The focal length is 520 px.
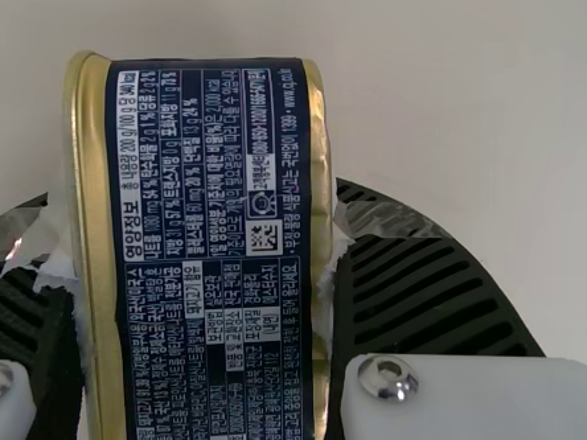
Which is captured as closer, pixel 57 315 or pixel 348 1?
pixel 57 315

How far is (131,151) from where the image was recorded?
92mm

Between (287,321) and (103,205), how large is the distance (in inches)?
1.63

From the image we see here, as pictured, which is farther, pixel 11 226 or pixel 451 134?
pixel 451 134

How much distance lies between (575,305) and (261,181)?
17.0 cm

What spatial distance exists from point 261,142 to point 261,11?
0.11m

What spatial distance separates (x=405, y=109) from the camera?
0.643 ft

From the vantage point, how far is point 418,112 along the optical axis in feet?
0.65

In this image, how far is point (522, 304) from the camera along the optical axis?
0.21m

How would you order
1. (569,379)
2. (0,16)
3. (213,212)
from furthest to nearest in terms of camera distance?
(0,16)
(213,212)
(569,379)

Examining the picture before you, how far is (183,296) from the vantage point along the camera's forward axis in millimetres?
98

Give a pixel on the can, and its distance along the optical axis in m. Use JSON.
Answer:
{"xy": [209, 270], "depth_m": 0.098}

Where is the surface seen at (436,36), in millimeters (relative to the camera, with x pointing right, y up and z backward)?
(53, 69, -193)

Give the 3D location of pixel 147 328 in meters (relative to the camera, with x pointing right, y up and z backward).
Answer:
(-0.028, -0.021, -0.098)

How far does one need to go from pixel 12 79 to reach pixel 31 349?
14.1 cm

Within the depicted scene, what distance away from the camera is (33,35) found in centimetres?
18.0

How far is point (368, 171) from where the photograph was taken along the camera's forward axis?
199mm

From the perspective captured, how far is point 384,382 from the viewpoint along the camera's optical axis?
6.9 cm
